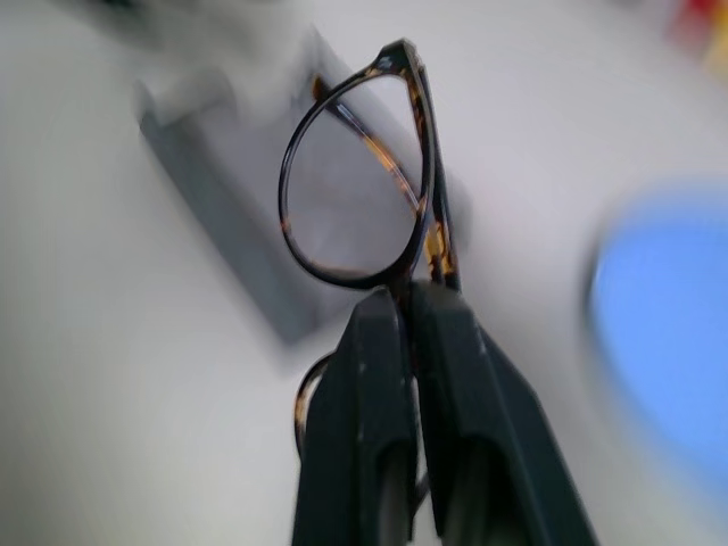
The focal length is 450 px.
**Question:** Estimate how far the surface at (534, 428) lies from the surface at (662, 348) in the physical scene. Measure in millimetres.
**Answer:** Roughly 226 mm.

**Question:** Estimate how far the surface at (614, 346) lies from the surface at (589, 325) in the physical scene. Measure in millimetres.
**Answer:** Roughly 16 mm.

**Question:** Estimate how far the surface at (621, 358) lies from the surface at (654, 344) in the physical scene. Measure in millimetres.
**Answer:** Roughly 26 mm.

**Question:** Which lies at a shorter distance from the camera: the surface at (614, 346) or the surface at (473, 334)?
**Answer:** The surface at (473, 334).

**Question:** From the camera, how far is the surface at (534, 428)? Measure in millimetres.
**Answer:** Roughly 61 mm.

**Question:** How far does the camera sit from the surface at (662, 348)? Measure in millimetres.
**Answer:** Roughly 239 mm.

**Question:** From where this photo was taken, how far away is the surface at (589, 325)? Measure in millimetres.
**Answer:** Roughly 242 mm.

